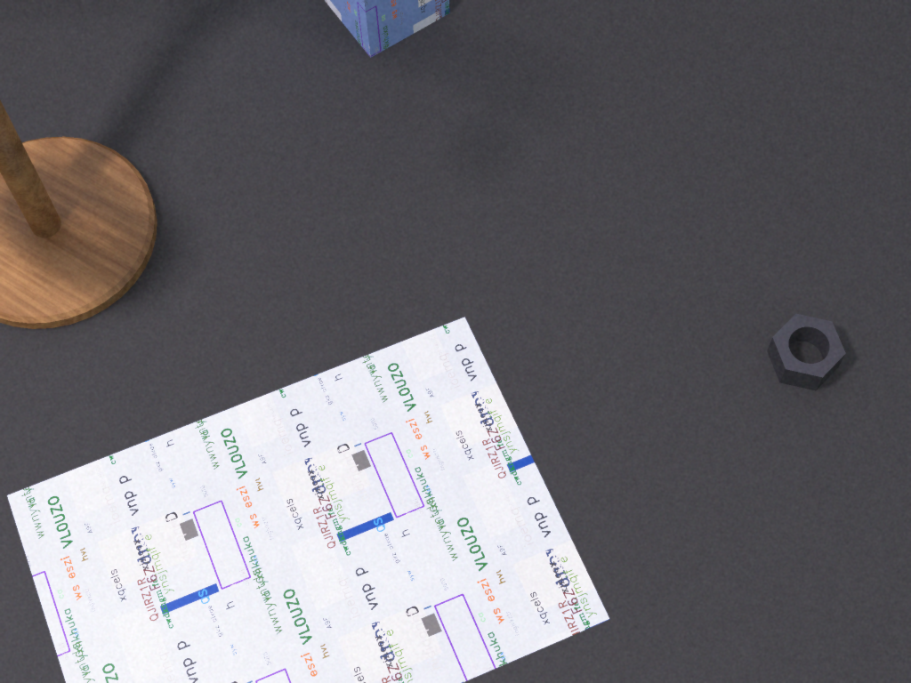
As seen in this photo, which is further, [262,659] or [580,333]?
[580,333]

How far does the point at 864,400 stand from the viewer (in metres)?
0.918

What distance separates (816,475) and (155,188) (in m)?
0.459

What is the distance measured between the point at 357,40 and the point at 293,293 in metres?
0.198

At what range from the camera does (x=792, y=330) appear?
917 millimetres

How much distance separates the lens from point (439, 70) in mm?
1028

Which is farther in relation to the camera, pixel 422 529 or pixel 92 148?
pixel 92 148

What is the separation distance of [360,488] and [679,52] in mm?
377

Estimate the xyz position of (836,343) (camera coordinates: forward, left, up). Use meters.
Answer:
(0.913, -0.230, -0.001)

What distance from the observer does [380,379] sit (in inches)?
36.61

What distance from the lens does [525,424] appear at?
0.916m

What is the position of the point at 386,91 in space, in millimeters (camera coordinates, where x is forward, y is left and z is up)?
(1021, 47, 169)

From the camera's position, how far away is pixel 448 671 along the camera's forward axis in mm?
852

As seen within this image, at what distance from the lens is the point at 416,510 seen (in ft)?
2.930

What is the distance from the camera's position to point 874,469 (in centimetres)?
89.9

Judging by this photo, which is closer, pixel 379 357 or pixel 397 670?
pixel 397 670

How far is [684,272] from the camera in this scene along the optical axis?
0.958 meters

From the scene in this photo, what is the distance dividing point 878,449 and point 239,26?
0.512 m

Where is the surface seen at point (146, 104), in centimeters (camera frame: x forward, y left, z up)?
(102.0, 20.9, 16.0)

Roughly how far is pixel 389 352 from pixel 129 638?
230 millimetres

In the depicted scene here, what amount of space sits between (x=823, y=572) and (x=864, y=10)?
1.333ft
